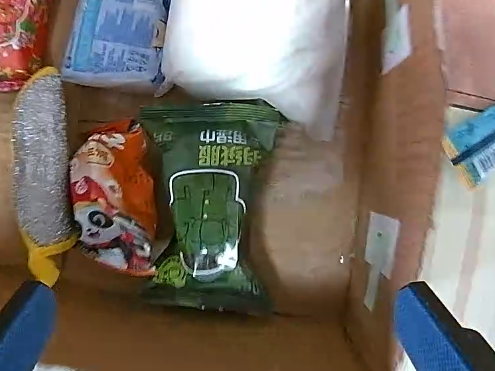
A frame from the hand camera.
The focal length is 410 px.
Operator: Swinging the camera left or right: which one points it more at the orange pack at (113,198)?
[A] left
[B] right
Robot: [A] left
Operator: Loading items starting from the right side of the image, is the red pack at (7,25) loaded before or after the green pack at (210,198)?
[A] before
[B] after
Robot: [B] after
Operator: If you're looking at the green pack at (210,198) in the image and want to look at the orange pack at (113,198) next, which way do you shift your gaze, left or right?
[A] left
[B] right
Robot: [A] left
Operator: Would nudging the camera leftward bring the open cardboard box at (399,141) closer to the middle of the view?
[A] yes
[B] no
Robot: [B] no
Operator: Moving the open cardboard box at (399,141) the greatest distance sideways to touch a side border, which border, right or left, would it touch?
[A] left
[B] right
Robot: [A] left
